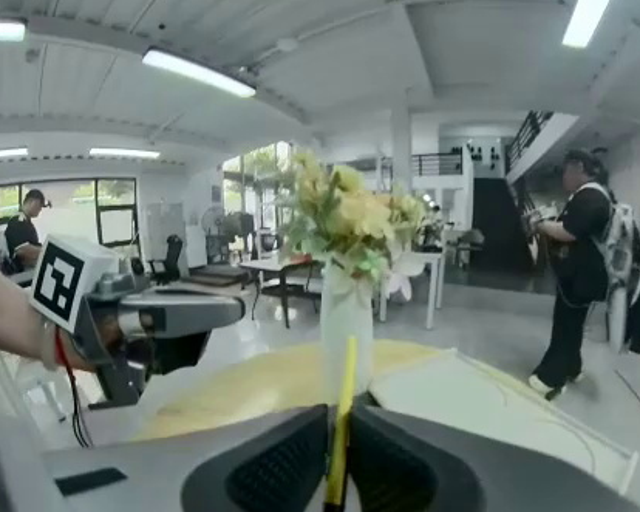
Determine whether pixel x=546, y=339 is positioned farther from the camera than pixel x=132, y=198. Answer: nope
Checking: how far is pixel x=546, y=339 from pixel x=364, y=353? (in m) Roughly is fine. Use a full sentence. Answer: Pixel x=546, y=339 and pixel x=364, y=353 sit about 2.9 meters from each other.
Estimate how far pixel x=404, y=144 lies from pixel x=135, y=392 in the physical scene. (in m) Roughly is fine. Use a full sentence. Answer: A straight line from pixel x=135, y=392 to pixel x=404, y=144 would be 3.5 meters long.
